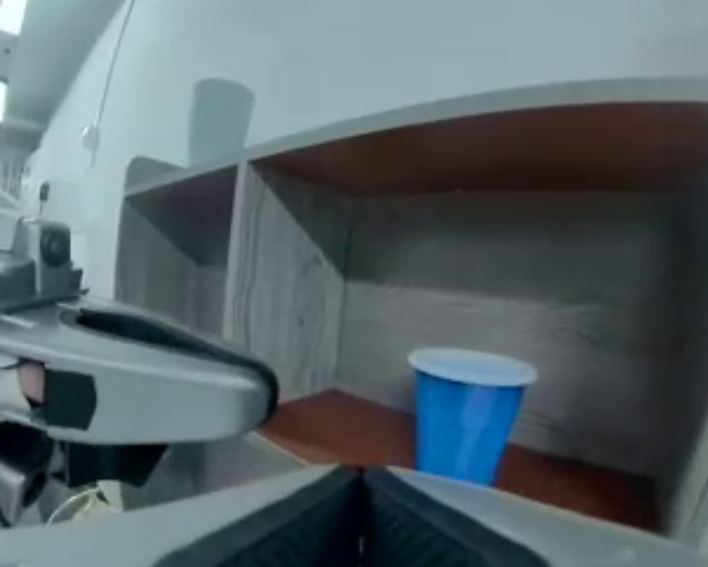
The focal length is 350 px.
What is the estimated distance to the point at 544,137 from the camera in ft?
0.54

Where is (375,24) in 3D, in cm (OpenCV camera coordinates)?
(2.3, -30.0, 35.9)

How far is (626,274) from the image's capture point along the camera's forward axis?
212 millimetres

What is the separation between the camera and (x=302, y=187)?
309 mm

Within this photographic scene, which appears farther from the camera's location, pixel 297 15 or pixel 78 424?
pixel 297 15

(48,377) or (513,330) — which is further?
(513,330)

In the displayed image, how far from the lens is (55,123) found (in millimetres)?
2351

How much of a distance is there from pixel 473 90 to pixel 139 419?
336 millimetres

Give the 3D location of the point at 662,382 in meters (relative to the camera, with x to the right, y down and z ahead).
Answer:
(0.211, 0.068, 0.192)

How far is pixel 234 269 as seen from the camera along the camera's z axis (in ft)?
0.88

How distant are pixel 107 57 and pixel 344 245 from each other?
68.90 inches

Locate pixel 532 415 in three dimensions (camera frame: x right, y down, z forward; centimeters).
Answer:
(13.9, 10.2, 24.8)

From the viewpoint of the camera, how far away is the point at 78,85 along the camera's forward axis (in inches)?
67.71

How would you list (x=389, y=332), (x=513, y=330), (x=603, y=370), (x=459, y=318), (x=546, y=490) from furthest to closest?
(x=389, y=332)
(x=459, y=318)
(x=513, y=330)
(x=603, y=370)
(x=546, y=490)

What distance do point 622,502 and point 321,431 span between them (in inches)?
8.57

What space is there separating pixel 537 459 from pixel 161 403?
25.3 centimetres

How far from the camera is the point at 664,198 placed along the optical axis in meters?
0.20

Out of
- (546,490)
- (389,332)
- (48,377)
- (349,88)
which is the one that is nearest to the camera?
(48,377)

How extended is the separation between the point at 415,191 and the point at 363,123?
12.4cm

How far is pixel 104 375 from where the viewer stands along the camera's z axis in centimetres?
9.5

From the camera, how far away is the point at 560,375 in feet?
0.78

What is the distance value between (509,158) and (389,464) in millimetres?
213

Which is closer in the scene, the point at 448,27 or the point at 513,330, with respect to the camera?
the point at 513,330
